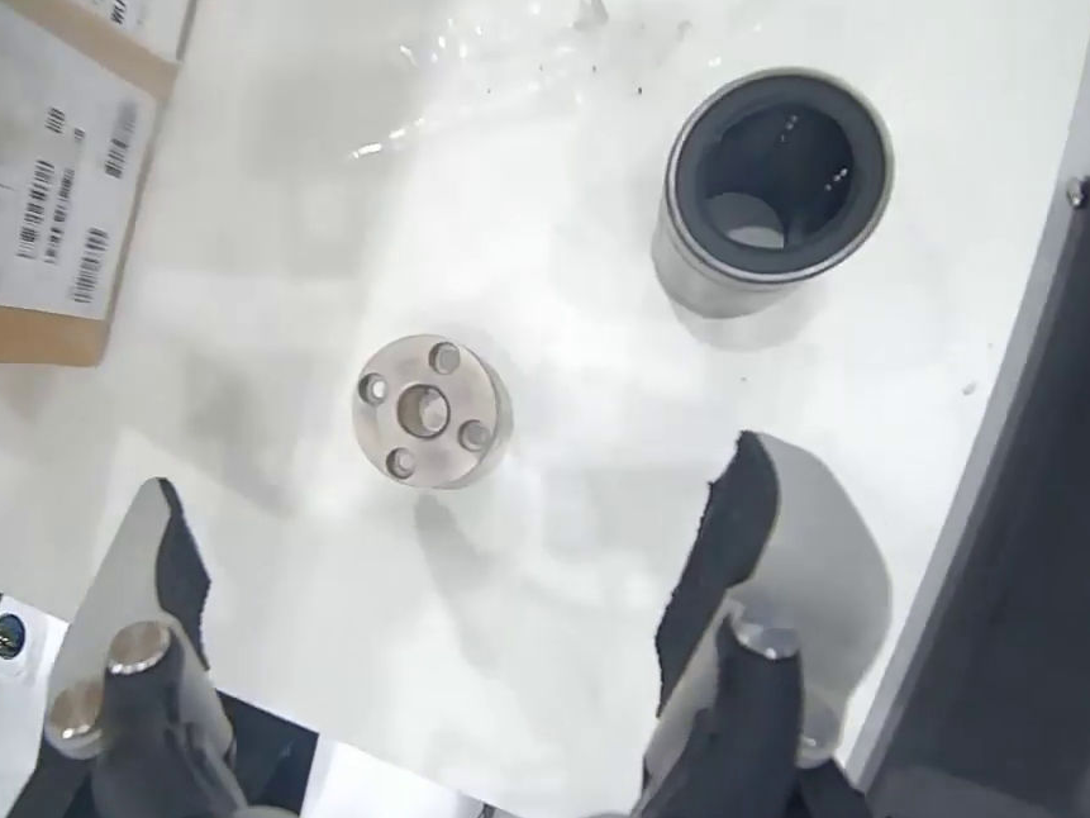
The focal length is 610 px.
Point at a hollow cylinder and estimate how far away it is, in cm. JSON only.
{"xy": [771, 189], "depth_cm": 18.1}
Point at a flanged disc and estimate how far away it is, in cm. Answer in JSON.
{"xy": [432, 410], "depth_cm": 23.3}
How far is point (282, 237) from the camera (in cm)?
25.4
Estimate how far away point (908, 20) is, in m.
0.183
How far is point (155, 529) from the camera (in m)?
0.102
